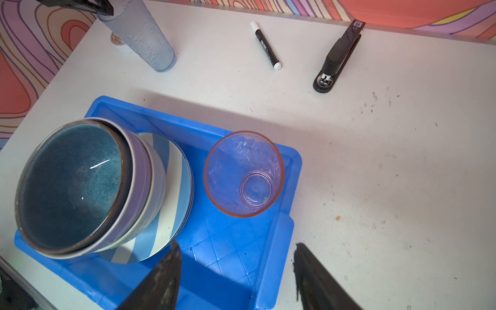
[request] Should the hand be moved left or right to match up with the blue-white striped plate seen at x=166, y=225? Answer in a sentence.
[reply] To bring the tool in line with the blue-white striped plate seen at x=166, y=225, nudge it left.
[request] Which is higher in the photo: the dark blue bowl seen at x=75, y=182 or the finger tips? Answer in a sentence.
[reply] The dark blue bowl seen at x=75, y=182 is higher in the photo.
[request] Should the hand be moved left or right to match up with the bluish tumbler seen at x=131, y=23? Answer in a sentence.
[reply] To bring the tool in line with the bluish tumbler seen at x=131, y=23, nudge it left.
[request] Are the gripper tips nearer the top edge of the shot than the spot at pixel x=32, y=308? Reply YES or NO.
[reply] YES.
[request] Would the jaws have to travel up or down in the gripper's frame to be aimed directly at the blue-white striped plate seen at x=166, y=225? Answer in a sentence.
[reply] For pointing at the blue-white striped plate seen at x=166, y=225, the required vertical shift in the gripper frame is down.
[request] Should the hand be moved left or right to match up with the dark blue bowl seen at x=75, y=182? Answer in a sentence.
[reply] To bring the tool in line with the dark blue bowl seen at x=75, y=182, nudge it left.
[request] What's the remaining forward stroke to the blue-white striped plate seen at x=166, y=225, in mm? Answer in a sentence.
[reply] Depth-wise, along the approach, the blue-white striped plate seen at x=166, y=225 lies in front of the fingers by 137 mm.
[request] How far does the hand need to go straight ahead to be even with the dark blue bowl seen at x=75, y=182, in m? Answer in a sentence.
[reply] For the fingertips to be even with the dark blue bowl seen at x=75, y=182, the arm must advance 0.147 m.
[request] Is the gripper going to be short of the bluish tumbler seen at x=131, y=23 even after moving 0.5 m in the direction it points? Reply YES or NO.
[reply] NO
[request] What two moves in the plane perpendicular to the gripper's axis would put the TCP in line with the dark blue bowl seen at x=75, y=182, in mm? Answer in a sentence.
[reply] In the gripper frame, pointing the fingers straight at the dark blue bowl seen at x=75, y=182 calls for a shift of 231 mm left and 59 mm down.
